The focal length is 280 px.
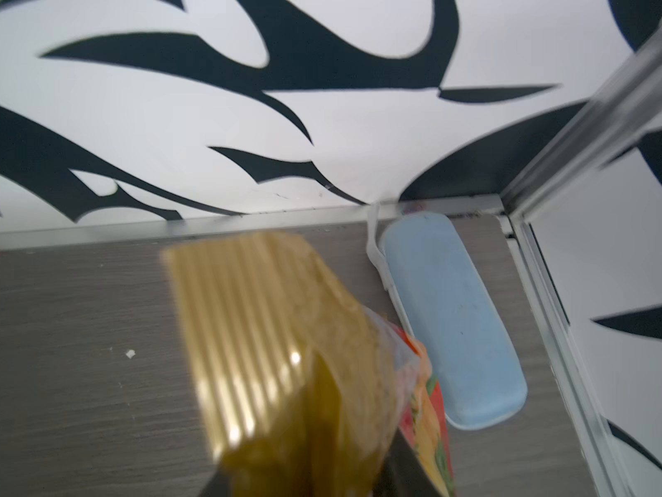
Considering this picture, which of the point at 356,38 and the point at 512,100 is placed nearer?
the point at 356,38

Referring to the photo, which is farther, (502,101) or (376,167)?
(376,167)

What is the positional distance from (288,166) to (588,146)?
284 mm

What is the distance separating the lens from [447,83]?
221 millimetres

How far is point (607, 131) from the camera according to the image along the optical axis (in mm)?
246

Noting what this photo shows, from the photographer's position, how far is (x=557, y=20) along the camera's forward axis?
18.9 centimetres

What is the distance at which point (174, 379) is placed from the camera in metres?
0.241

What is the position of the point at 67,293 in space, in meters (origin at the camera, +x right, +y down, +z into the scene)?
(-0.260, 0.041, 0.271)

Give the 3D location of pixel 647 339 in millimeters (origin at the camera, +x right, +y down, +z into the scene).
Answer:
(273, 73, 242)

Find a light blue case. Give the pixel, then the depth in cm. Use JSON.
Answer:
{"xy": [447, 322], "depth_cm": 23.4}

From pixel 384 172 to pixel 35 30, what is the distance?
0.276 m

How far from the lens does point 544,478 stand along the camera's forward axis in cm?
22.9

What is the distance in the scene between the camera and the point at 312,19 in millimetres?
175

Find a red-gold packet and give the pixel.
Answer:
[275,344]

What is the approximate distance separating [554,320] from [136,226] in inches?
19.44

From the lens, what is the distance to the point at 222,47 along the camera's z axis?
184 millimetres

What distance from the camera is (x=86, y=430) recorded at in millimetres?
226

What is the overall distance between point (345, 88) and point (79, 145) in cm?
22.9

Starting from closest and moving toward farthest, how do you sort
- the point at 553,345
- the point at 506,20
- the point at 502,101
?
the point at 506,20, the point at 502,101, the point at 553,345
